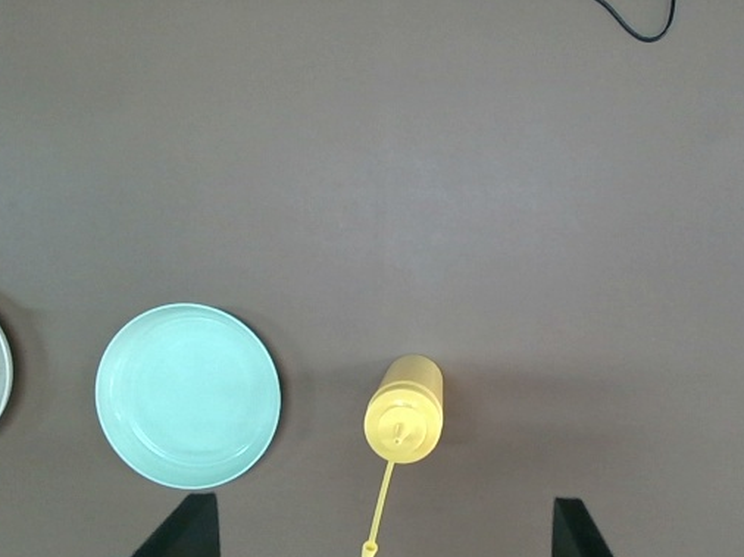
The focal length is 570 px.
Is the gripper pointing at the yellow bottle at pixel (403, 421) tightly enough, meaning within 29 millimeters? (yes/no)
No.

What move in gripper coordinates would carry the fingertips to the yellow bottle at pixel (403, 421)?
Left: 6 millimeters, down: 62 millimeters, forward: 274 millimeters.

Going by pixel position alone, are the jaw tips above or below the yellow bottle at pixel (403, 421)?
Below.

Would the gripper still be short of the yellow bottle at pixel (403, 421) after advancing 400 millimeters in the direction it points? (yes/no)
No.

